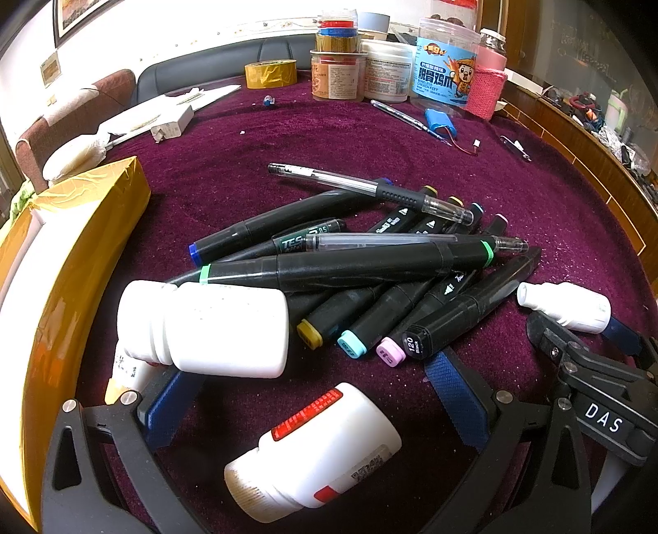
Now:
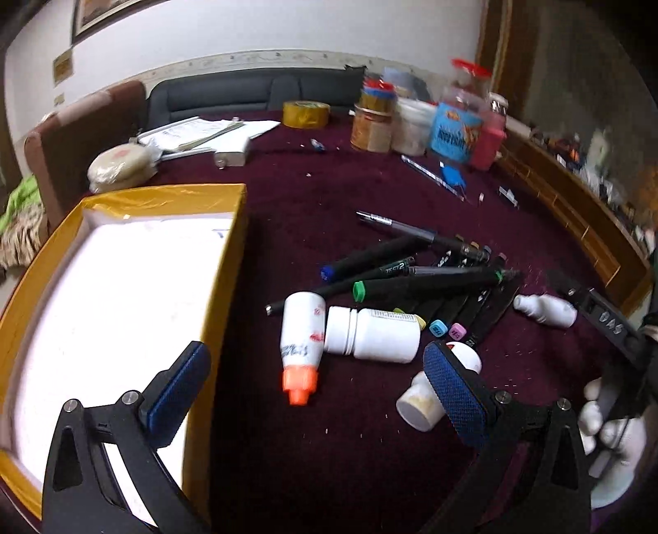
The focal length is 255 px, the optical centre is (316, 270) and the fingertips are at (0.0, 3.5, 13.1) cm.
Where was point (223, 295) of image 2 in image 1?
[75, 291]
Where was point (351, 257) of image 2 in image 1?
[232, 227]
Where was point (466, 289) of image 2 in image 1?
[422, 271]
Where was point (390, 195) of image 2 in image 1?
[344, 145]
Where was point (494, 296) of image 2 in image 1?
[480, 283]
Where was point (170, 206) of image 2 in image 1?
[87, 193]
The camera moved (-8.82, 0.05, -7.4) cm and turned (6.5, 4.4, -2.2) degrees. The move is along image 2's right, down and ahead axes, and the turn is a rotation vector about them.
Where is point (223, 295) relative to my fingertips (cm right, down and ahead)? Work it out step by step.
In image 1: (75, 291)
Lens distortion: too large to triangulate
Depth by eye ≈ 16.0 cm
Right of the camera ≈ -6.1 cm
Down from the camera ≈ 1.6 cm
Offset = (right, down, depth) - fingertips = (-6.1, 1.6, 16.0) - (0.0, 3.5, 13.1) = (-6.1, -1.9, 2.9) cm
Would closing now pinch that exact spot? no
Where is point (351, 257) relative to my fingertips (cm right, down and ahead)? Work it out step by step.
In image 1: (232, 227)
Lens distortion: small
With the camera's turn undone = (232, 227) rotated by (-6.5, -4.4, 2.2) degrees = (212, 252)
Parallax in x = 212 - 351 = -139 px
Pixels from centre = 212 - 316 = -104 px
Depth = (focal length × move right - pixels from centre × move ahead) / parallax = (255 × (-8.82) - (-104) × (-7.4)) / (-139) = (-2249.1 - 769.6) / (-139) = -3018.7 / (-139) = 21.7 cm
Right of the camera = (x - centre x) × depth / focal length = (351 - 316) × 21.7 / 255 = 3.0 cm
Down from the camera = (y - centre y) × depth / focal length = (257 - 270) × 21.7 / 255 = -1.1 cm
Offset = (right, down, depth) - fingertips = (3.0, -1.1, 21.7) - (0.0, 3.5, 13.1) = (3.0, -4.6, 8.6) cm
Would closing now pinch that exact spot? no
